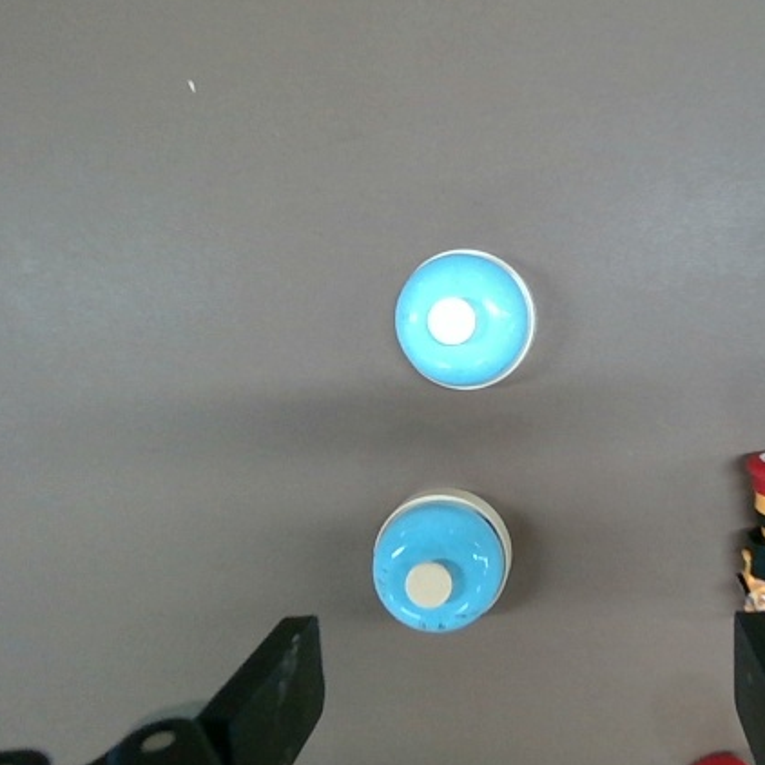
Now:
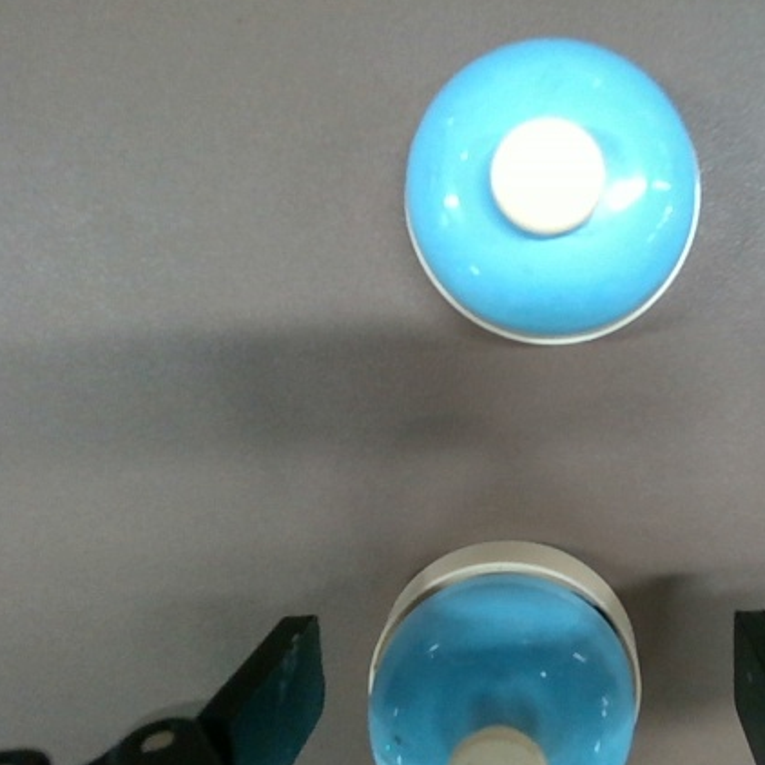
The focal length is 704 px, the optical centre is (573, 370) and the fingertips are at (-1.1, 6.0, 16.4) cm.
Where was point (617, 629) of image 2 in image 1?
[495, 530]
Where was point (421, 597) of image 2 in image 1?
[400, 511]
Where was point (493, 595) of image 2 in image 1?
[434, 510]
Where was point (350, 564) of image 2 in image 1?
[368, 500]
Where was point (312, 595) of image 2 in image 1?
[347, 517]
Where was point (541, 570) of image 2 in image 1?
[460, 500]
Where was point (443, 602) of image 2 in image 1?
[409, 513]
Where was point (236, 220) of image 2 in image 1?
[312, 329]
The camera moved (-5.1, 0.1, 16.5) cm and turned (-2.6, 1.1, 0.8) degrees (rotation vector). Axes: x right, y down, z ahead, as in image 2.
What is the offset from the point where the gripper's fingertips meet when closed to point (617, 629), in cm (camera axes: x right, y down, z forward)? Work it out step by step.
Match in image 1: (495, 530)
Lens distortion: small
Without the rotation = (495, 530) rotated by (2.6, -1.1, -0.8) degrees = (484, 498)
Disparity in x = 484 - 617 = -133 px
Pixels from centre = 484 - 573 = -89 px
Depth = (focal length * move right - pixels from centre * move ahead) / disparity = (704 * (-5.1) - (-89) * 16.5) / (-133) = (-3590.4 - (-1468.5)) / (-133) = -2121.9 / (-133) = 16.0 cm
Right of the camera = (x - centre x) * depth / focal length = (617 - 573) * 16.0 / 704 = 1.0 cm
Down from the camera = (y - centre y) * depth / focal length = (629 - 370) * 16.0 / 704 = 5.9 cm
From the fingertips = (right, down, depth) - fingertips = (1.0, 5.9, 16.0) - (-1.1, 6.0, 16.4) = (2.1, -0.1, -0.4) cm
If I closed now, would that point be between the fingertips? maybe
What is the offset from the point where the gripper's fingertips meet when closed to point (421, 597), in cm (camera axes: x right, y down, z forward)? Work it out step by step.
Match in image 1: (400, 511)
Lens distortion: small
Without the rotation = (400, 511) rotated by (2.6, -1.1, -0.8) degrees = (389, 481)
Disparity in y = 481 - 597 = -116 px
Pixels from centre = 481 - 370 = 111 px
Depth = (focal length * move down - pixels from centre * move ahead) / disparity = (704 * 0.1 - 111 * 16.5) / (-116) = (70.4 - 1831.5) / (-116) = -1761.1 / (-116) = 15.2 cm
Right of the camera = (x - centre x) * depth / focal length = (421 - 573) * 15.2 / 704 = -3.3 cm
Down from the camera = (y - centre y) * depth / focal length = (597 - 370) * 15.2 / 704 = 4.9 cm
From the fingertips = (right, down, depth) - fingertips = (-3.3, 4.9, 15.2) - (-1.1, 6.0, 16.4) = (-2.2, -1.1, -1.2) cm
If I closed now, would that point be between the fingertips? maybe
